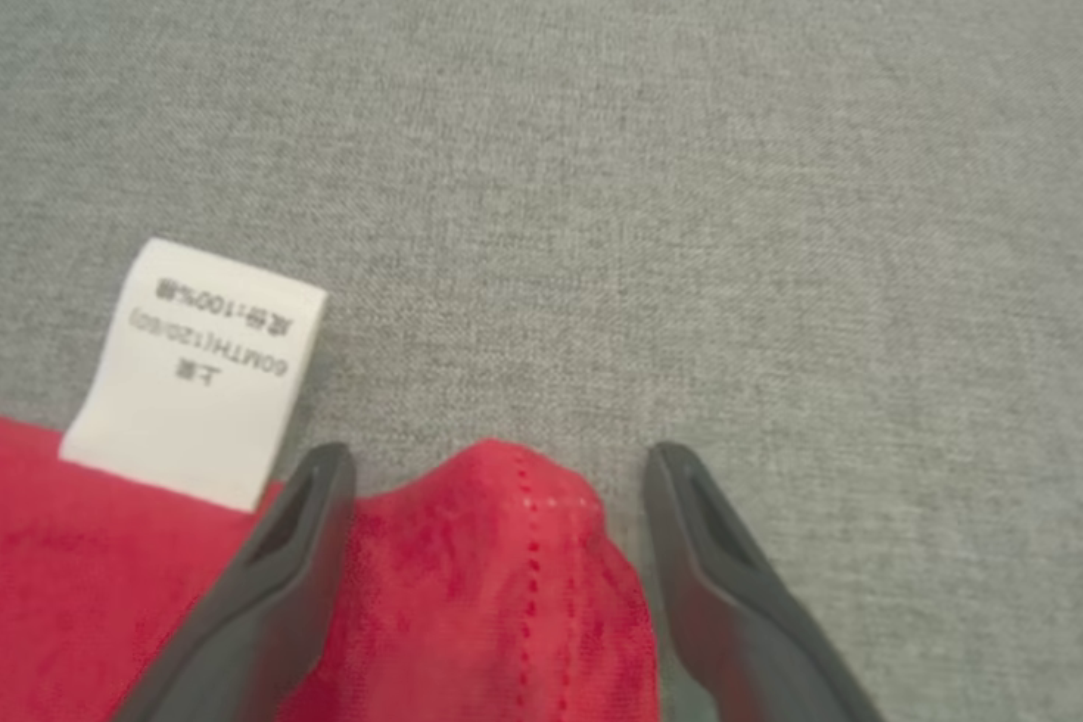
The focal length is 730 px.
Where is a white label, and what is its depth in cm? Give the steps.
Pixel: (181, 420)
Edges: (159, 484), (229, 261)
Size in the image = √((229 - 159)² + (484 - 261)²) = 234 px
Actual size ≈ 3.0 cm
Distance = focal length × actual size / size in the image = 730 × 3.0 / 234 = 9.4 cm
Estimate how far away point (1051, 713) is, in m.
0.09
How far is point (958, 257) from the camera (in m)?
0.12
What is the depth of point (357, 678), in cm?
8.3
